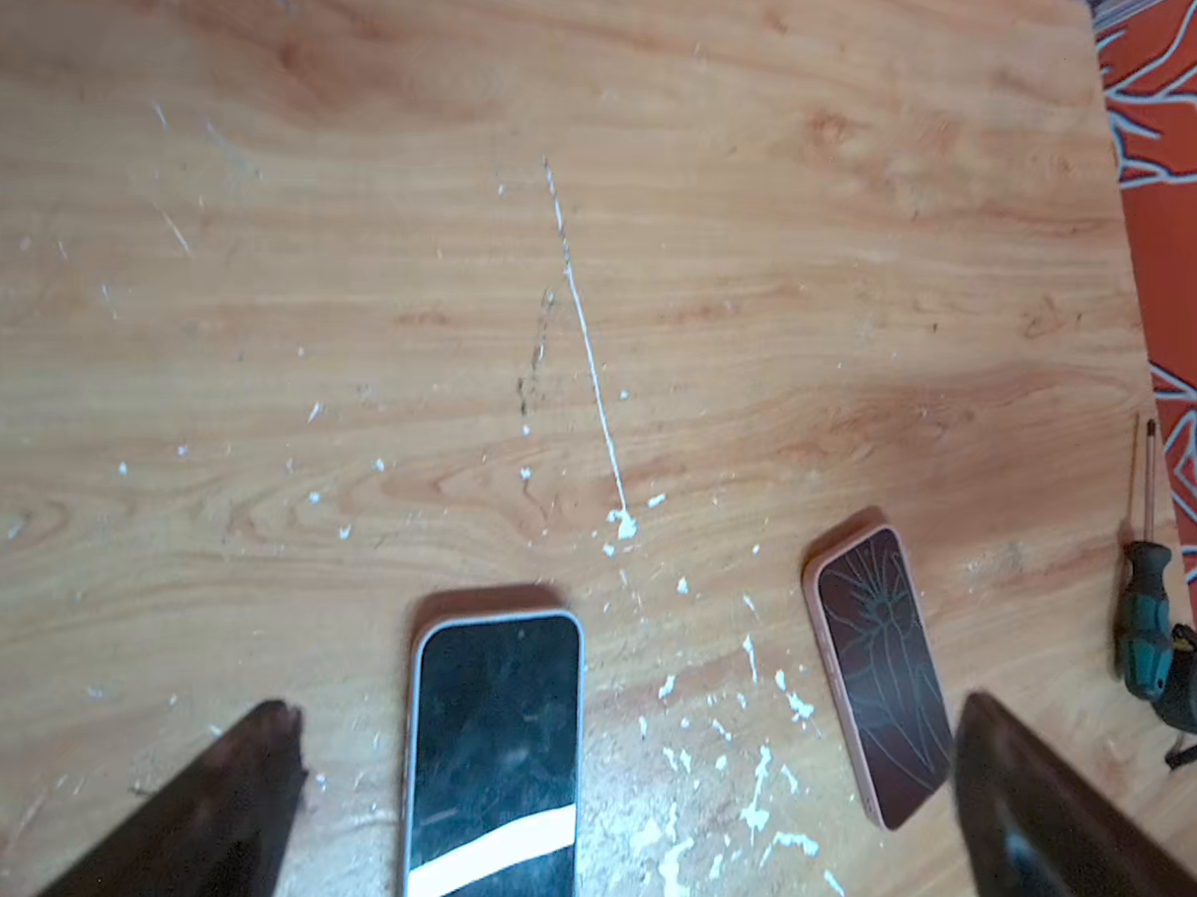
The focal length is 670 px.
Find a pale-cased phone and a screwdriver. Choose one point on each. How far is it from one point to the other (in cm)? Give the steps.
Pale-cased phone: pixel (495, 768), depth ≈ 27.3 cm
Screwdriver: pixel (1147, 595), depth ≈ 50.4 cm
Offset in the image plane ≈ 45.2 cm
Depth offset = 50.4 − 27.3 = 23.1 cm
Total distance = √(offset in the image plane² + depth offset²) = √(45.2² + 23.1²) = 50.8 cm
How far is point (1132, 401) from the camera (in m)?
0.568
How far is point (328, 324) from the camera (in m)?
0.274
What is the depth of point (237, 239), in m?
0.263
